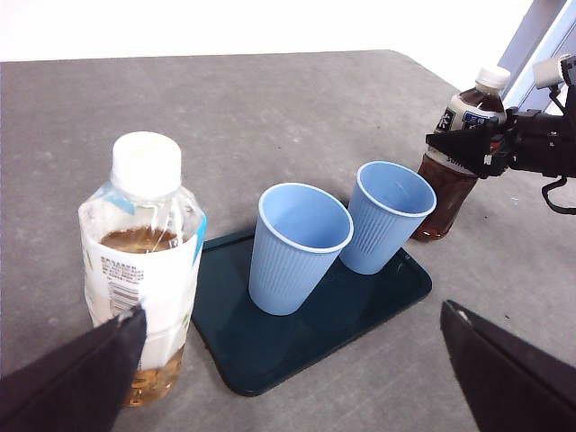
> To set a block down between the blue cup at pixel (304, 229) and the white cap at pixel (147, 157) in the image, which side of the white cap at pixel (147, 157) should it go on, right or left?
right
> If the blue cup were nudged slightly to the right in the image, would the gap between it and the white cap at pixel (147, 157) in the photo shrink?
no
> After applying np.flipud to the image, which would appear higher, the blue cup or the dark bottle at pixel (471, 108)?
the blue cup
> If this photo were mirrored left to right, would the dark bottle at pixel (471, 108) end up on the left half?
yes
